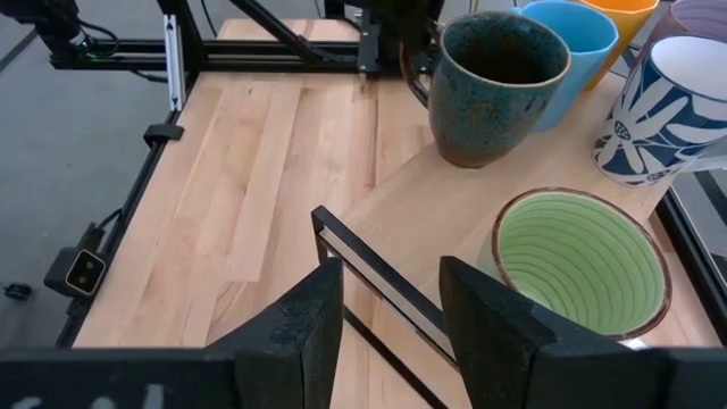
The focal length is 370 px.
Compared with the jaws, the dark speckled mug located at (503, 64) is off to the right.
Getting the TCP in line with the patterned mug located at (667, 118) takes 8.8 inches right and 0.8 inches up.
The camera depth at the patterned mug located at (667, 118) is 10.9 inches.
Along where the gripper points, the separation between its tips and the green mug located at (569, 251) is 4.2 inches.
Measured sideways from the fingers, the position of the green mug located at (569, 251) is 4.7 inches right.
